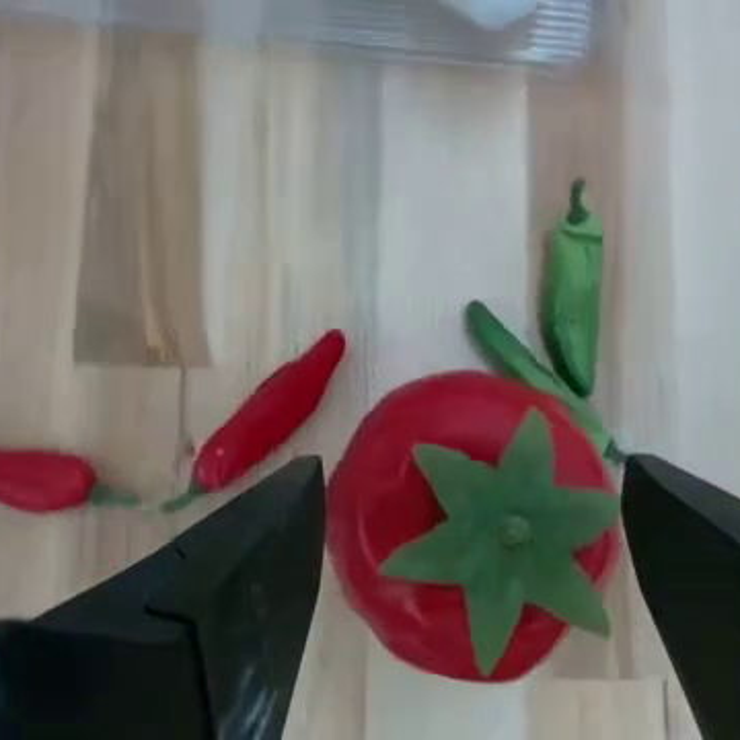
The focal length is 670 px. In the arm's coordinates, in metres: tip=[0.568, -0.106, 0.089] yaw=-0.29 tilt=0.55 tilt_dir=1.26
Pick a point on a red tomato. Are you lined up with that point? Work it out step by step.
Red tomato: pixel (471, 523)
Where the gripper would land: (471, 488)
Gap right in the image ≈ 0.001 m
Gap up in the image ≈ -0.006 m
Image right, in the arm's axes = (cos(yaw), sin(yaw)) = (cos(-0.29), sin(-0.29)) = (0.958, -0.286)
Image up, in the arm's axes = (-sin(yaw), cos(yaw)) = (0.286, 0.958)
Move = gap right * image right + gap up * image up = 0.001 * (0.958, -0.286) + (-0.006) * (0.286, 0.958) = (-0.001, -0.006) m
New position = tip + move = (0.568, -0.106) + (-0.001, -0.006) = (0.567, -0.112) m
Length of the move = sqrt((-0.001)^2 + (-0.006)^2) = 0.006 m
Lined up (within 0.02 m)? 0.006 < 0.02, so yes
